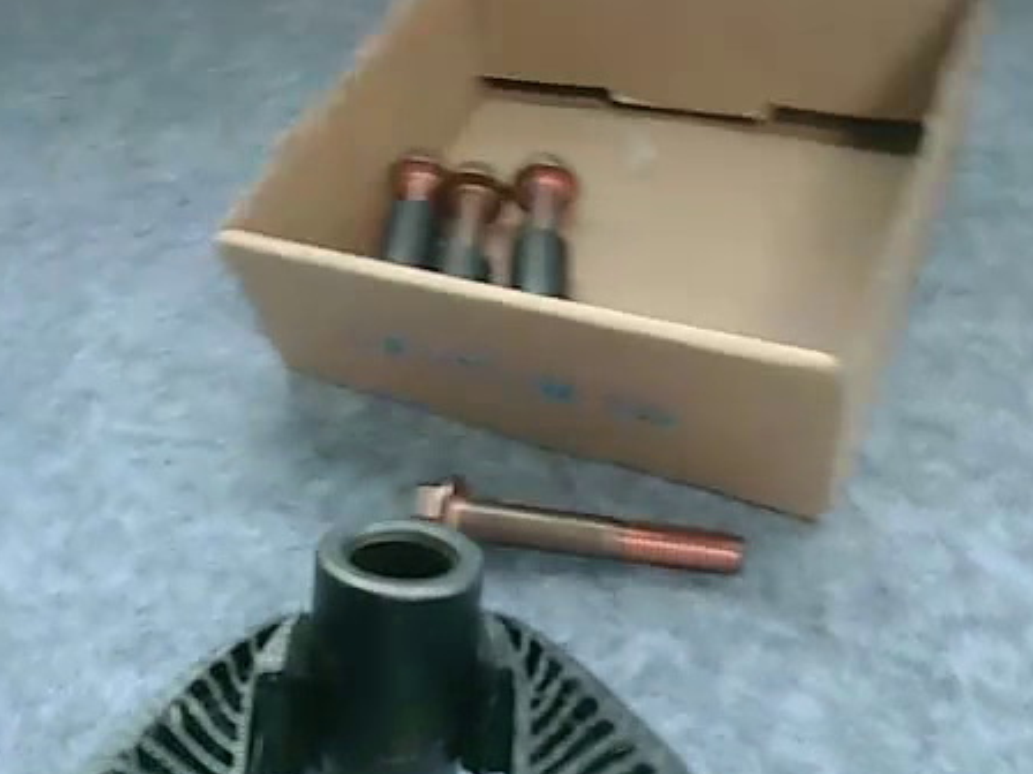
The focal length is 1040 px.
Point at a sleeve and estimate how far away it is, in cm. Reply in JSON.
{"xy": [388, 752], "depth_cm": 10.9}
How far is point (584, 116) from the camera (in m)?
0.337
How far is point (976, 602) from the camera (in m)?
0.215
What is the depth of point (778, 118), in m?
0.315
